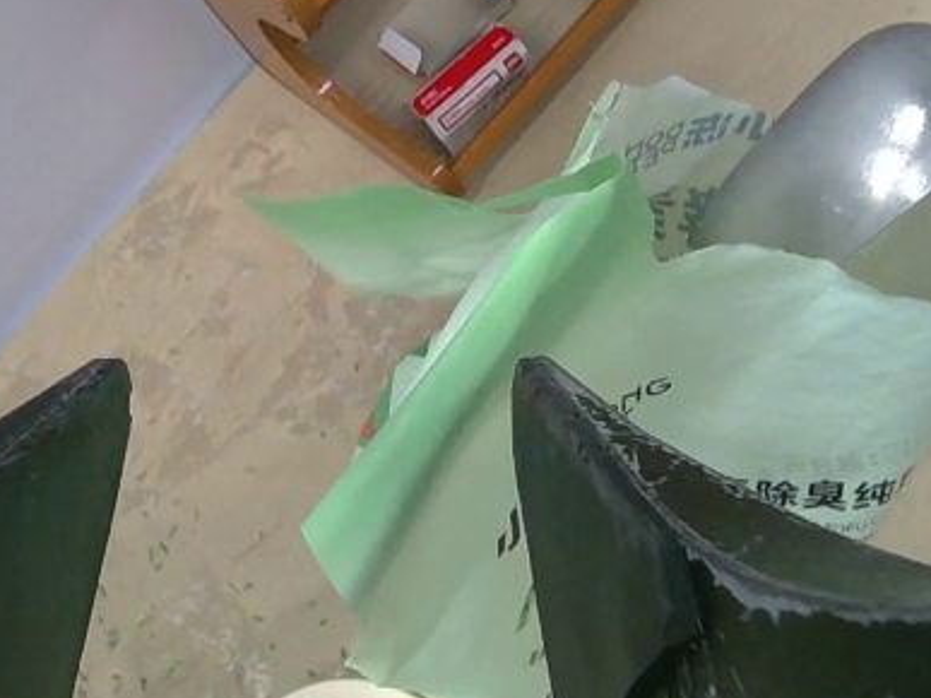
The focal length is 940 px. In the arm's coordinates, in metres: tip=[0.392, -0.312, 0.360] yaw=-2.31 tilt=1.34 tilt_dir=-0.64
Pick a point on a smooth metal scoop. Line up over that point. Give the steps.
Smooth metal scoop: at (917, 95)
Spot straight below the gripper: (632, 595)
Gap right in the image ≈ 0.115 m
Gap up in the image ≈ 0.085 m
Image right, in the arm's axes = (cos(yaw), sin(yaw)) = (cos(-2.31), sin(-2.31)) = (-0.674, -0.739)
Image up, in the arm's axes = (-sin(yaw), cos(yaw)) = (0.739, -0.674)
Move = gap right · image right + gap up · image up = 0.115 · (-0.674, -0.739) + 0.085 · (0.739, -0.674) = (-0.015, -0.142) m
Goal = tip + move = (0.392, -0.312) + (-0.015, -0.142) = (0.377, -0.454) m
Length of the move = √((-0.015)² + (-0.142)²) = 0.143 m
Lined up before moving (within 0.02 m)? 0.143 ≥ 0.02, so no
